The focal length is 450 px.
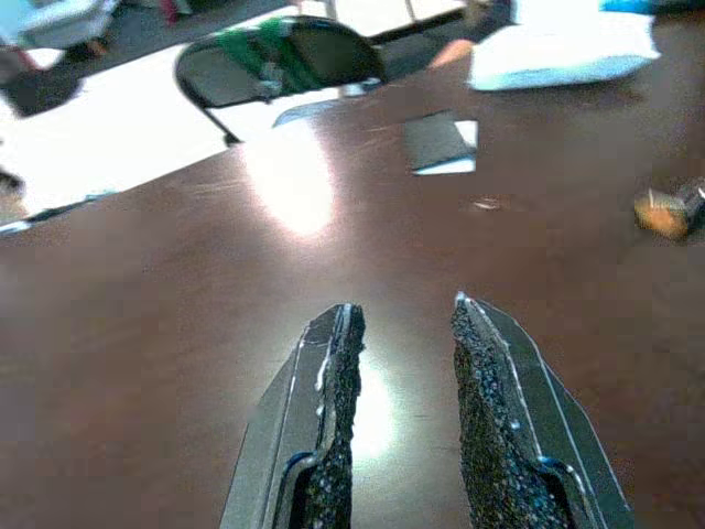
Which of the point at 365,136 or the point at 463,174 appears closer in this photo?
the point at 463,174

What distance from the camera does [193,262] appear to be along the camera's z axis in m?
0.392

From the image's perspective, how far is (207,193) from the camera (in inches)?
18.16

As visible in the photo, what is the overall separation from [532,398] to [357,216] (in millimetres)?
319

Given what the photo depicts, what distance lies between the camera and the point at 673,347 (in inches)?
9.62

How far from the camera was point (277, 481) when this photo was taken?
6.0 cm

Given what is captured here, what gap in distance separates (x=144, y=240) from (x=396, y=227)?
245 millimetres

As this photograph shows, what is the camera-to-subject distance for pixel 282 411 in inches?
2.77

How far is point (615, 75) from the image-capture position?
0.423 metres

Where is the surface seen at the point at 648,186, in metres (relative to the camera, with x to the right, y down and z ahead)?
(0.214, -0.056, 0.328)

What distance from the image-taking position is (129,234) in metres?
0.445

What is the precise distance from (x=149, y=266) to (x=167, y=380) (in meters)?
0.133

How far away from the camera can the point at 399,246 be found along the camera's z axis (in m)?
0.349

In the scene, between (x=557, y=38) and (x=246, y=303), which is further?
(x=557, y=38)

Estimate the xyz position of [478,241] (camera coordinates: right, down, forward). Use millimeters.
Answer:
(91, -16, 333)

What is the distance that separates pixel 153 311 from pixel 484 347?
33.4 centimetres

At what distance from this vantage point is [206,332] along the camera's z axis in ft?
1.096

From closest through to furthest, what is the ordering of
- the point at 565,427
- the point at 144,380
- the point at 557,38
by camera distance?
1. the point at 565,427
2. the point at 144,380
3. the point at 557,38

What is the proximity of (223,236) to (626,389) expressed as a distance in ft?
1.073

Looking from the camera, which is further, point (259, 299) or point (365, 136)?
point (365, 136)

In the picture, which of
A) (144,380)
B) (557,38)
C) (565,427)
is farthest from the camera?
(557,38)

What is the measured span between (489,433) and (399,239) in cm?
28.3

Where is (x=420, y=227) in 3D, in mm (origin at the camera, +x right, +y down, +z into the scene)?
(51, -28, 357)
